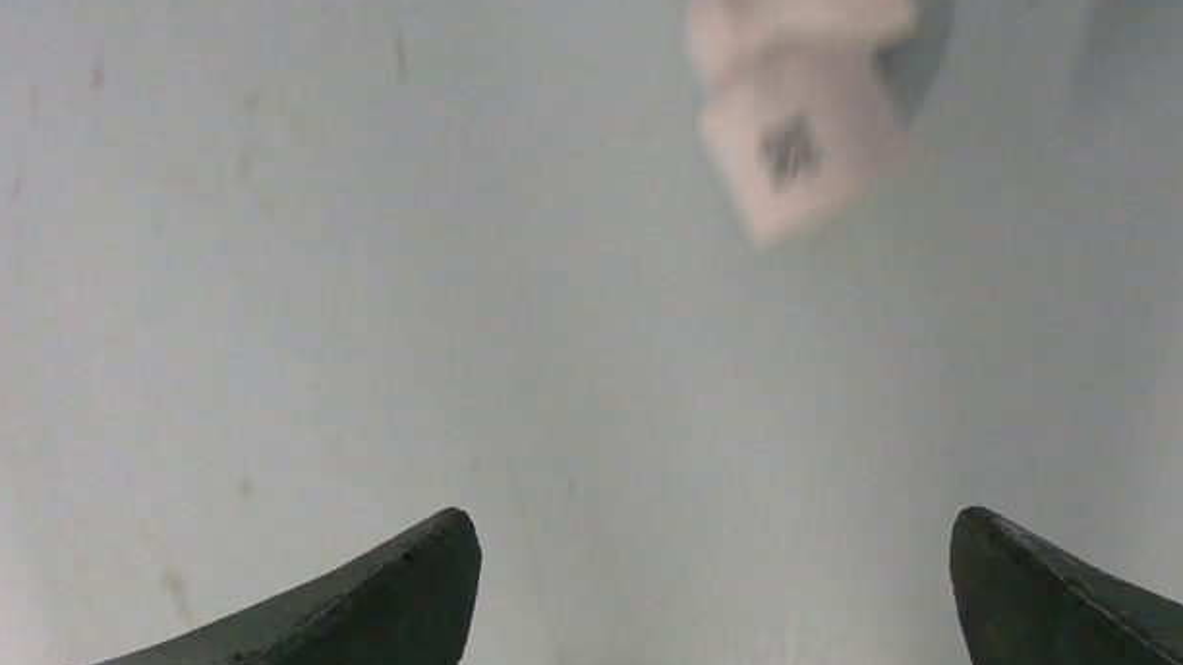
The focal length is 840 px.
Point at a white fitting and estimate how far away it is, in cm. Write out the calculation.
Location: (801, 116)
Edges: (722, 171), (888, 93)
Apparent span = √((888 − 722)² + (171 − 93)²) = 183 px
Actual span ≈ 3.5 cm
Distance from the camera = focal length × actual span / apparent span = 840 × 3.5 / 183 = 16.1 cm
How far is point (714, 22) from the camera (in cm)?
15.9
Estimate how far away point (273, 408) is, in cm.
27.2
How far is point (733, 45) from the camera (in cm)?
15.9
